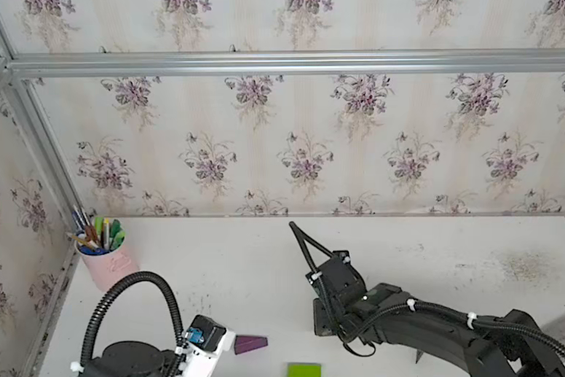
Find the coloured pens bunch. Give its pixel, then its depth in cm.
(93, 235), 104.1 cm
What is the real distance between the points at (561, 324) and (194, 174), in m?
0.819
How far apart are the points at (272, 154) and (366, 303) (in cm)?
52.0
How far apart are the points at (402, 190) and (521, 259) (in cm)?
30.1
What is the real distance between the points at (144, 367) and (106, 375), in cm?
3.3
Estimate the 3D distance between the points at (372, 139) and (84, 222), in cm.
60.2
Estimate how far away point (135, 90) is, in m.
1.027
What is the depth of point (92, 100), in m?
1.034
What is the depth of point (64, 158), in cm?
112.3
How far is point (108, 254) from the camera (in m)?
0.997
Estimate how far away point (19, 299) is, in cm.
101.2
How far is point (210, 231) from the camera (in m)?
1.228
